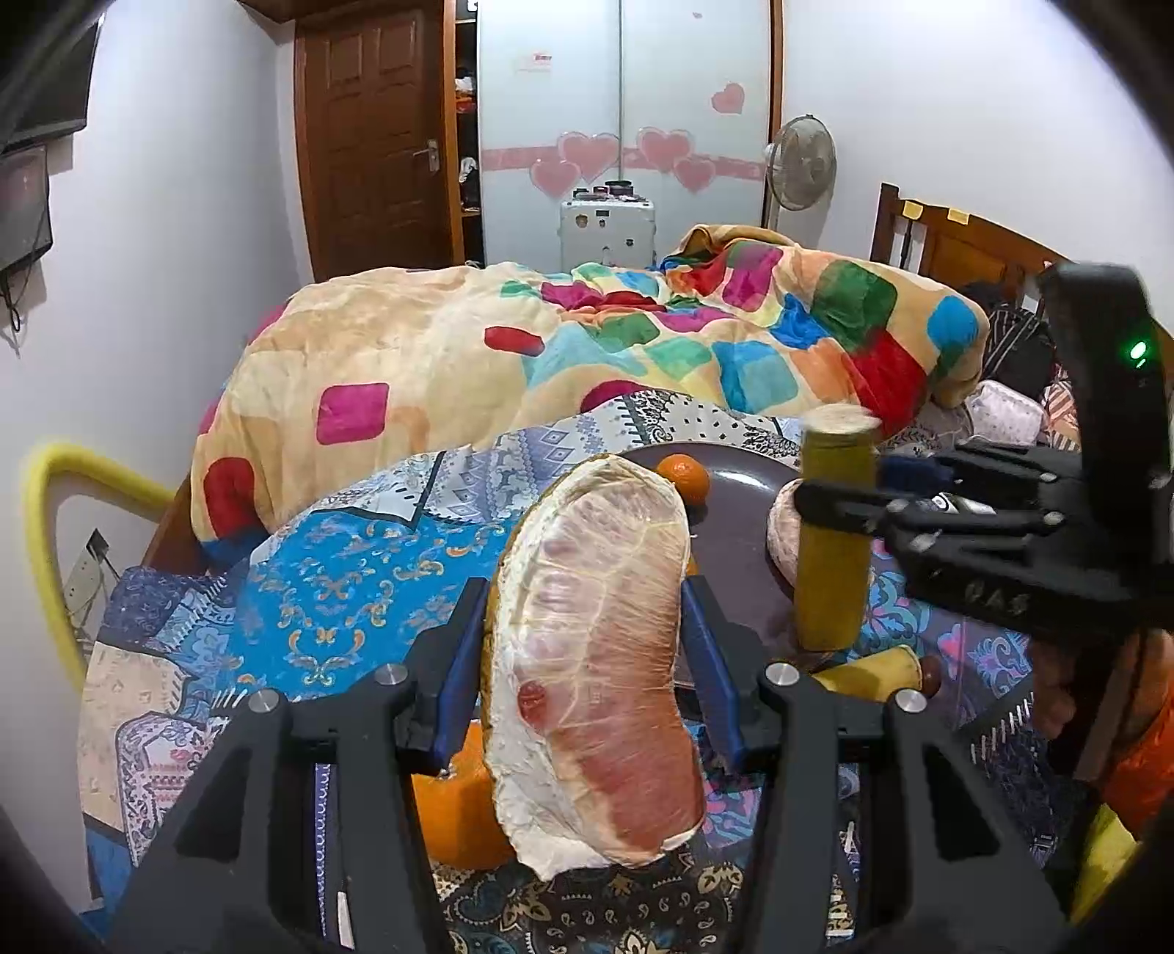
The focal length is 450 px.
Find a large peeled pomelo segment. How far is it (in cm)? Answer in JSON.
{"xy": [588, 746], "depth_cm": 8.5}
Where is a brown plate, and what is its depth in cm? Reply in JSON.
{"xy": [727, 528], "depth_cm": 27.5}
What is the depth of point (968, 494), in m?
0.144
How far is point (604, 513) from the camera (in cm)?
12.1
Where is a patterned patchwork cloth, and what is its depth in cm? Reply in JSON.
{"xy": [385, 365], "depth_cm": 51.4}
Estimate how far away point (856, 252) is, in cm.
142.3
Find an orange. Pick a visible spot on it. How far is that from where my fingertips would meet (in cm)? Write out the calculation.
Where the fingertips would meet: pixel (588, 591), depth: about 13.1 cm
Orange: pixel (690, 478), depth: about 27.8 cm
Ahead = object depth - fingertip depth = 27.8 - 13.1 = 14.7 cm
Right of the fingertips: about 6.4 cm
Down from the fingertips: about -3.1 cm
Total distance = sqrt(ahead^2 + right^2 + down^2) = sqrt(14.7^2 + 6.4^2 + (-3.1)^2) = 16.3 cm
